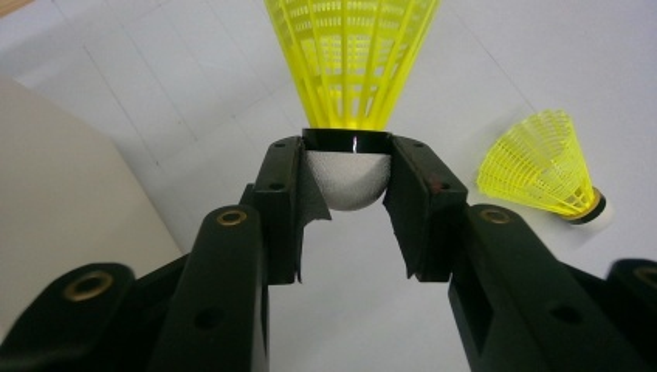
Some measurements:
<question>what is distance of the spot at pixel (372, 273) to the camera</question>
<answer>~0.220 m.</answer>
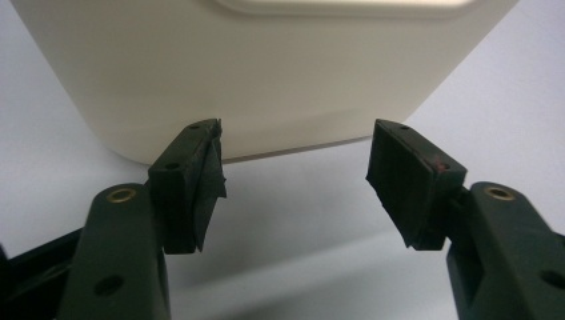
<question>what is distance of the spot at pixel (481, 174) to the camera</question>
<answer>~0.176 m.</answer>
